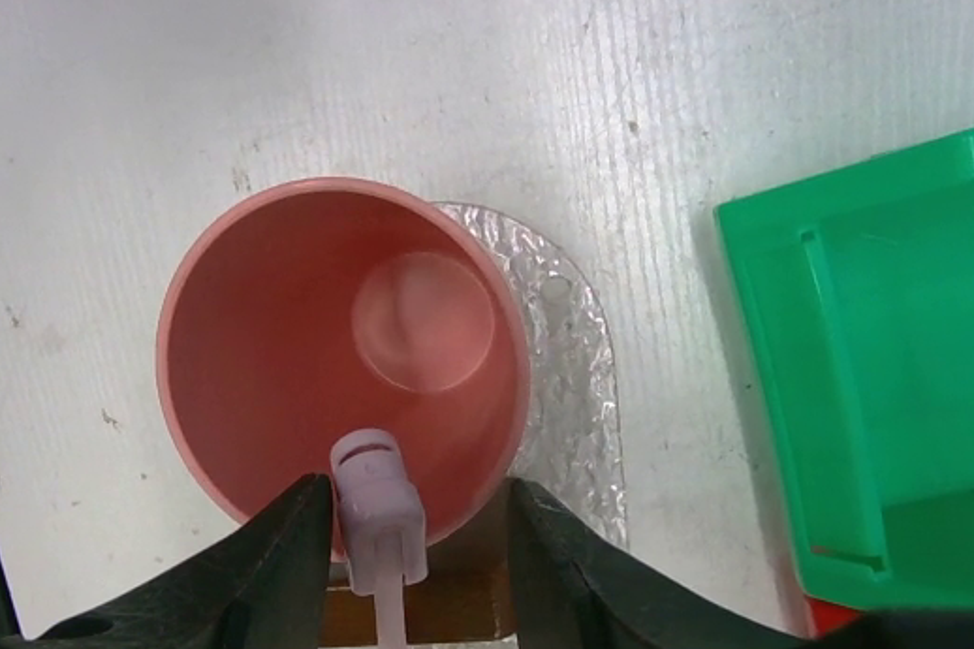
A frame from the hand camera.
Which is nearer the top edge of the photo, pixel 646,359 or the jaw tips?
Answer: Pixel 646,359
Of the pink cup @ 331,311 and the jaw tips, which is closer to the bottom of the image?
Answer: The jaw tips
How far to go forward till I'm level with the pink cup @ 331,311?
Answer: 90 mm
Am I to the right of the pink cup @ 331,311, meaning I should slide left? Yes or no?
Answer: Yes
